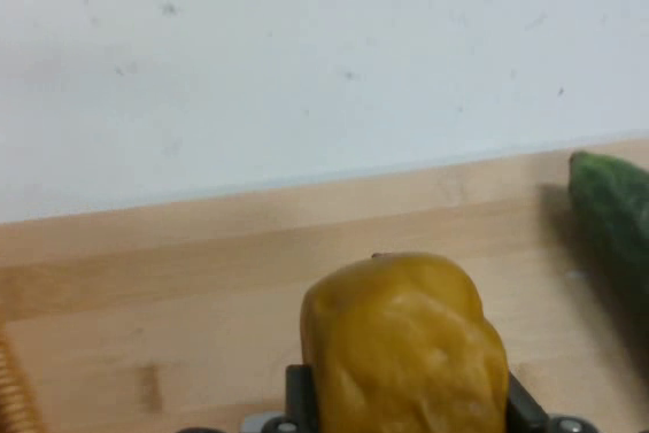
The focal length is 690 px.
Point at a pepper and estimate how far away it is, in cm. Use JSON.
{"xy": [404, 355], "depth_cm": 14.9}
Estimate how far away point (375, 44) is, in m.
0.351
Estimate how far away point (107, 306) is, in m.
0.313
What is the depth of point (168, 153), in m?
0.333
